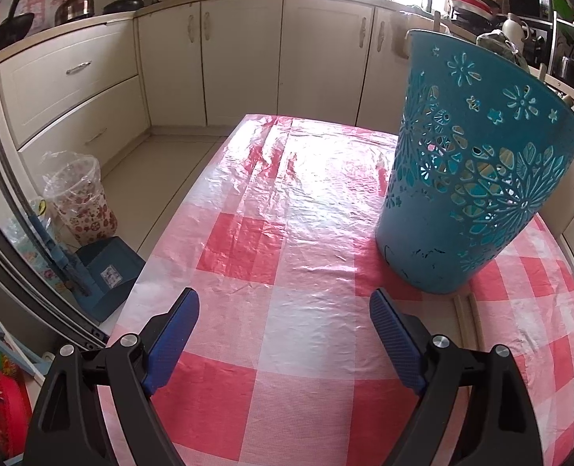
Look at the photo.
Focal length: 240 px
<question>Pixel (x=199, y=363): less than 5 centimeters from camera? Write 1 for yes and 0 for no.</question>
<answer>0</answer>
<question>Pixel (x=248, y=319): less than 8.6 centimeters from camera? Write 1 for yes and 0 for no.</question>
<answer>0</answer>
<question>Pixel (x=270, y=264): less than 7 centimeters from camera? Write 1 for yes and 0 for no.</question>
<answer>0</answer>
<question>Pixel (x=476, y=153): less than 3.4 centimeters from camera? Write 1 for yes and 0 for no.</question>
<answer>0</answer>
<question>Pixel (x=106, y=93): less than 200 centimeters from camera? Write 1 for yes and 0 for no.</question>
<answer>1</answer>
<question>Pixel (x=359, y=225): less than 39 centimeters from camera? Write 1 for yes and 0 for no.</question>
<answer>1</answer>
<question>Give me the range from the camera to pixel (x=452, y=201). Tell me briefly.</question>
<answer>The depth of pixel (x=452, y=201) is 10.5 centimeters.</answer>
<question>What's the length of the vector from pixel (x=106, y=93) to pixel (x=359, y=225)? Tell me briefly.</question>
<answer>Pixel (x=106, y=93) and pixel (x=359, y=225) are 119.7 centimeters apart.</answer>
